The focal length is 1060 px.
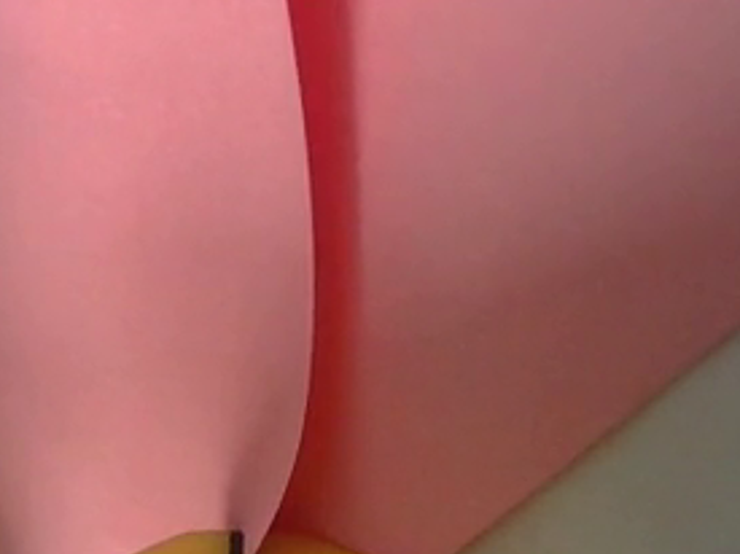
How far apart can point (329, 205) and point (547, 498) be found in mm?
25

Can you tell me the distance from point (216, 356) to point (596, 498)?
0.032 m

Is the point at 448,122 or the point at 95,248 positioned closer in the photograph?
the point at 448,122

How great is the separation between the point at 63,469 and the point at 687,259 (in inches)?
2.56

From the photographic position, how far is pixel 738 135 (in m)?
0.059

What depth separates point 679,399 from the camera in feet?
0.221

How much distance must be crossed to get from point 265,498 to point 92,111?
0.117 feet

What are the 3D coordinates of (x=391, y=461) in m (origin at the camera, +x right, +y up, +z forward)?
(0.001, -0.014, 0.081)

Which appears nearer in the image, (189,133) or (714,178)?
(714,178)

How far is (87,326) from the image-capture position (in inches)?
3.75

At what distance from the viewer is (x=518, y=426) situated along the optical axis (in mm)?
74

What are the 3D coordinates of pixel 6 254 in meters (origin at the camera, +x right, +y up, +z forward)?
(-0.035, 0.002, 0.100)

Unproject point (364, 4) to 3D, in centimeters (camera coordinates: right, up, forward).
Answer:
(0.0, 1.8, 7.1)

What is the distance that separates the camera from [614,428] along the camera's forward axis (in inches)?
2.78

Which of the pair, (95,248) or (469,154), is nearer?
(469,154)

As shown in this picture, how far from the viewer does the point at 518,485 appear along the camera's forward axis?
7.6 cm

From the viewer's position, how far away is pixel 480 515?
0.078 metres

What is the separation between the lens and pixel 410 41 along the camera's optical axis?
0.070 m

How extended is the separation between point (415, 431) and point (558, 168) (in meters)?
0.023

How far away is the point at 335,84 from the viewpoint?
0.243ft
